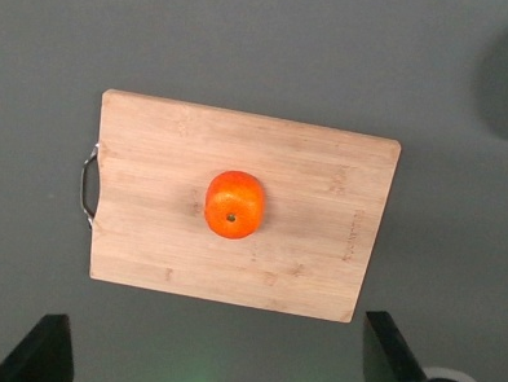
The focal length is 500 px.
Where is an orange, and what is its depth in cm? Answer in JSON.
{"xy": [235, 203], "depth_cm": 51.0}
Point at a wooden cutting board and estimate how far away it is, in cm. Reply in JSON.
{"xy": [157, 228], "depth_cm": 59.2}
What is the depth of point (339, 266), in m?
0.598
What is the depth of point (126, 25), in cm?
52.9
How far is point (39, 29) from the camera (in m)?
0.533
